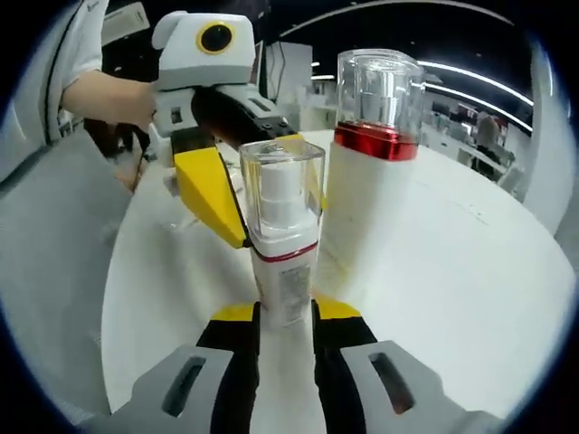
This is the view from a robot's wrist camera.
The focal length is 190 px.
Could you estimate how far the spot at (194, 170) is from the camera?
Answer:
About 0.07 meters.
Could you estimate how far the spot at (336, 165) is from the camera?
Answer:
About 0.09 meters.
Could you estimate how far the spot at (311, 108) is from the camera?
Answer:
About 3.12 meters.
Could you estimate how far the spot at (215, 180) is from the camera?
Answer:
About 0.07 meters.
Could you estimate how far the spot at (432, 172) is from the camera?
Answer:
About 0.42 meters.
Could you estimate how far the spot at (130, 278) is from the camera?
Answer:
About 0.15 meters.
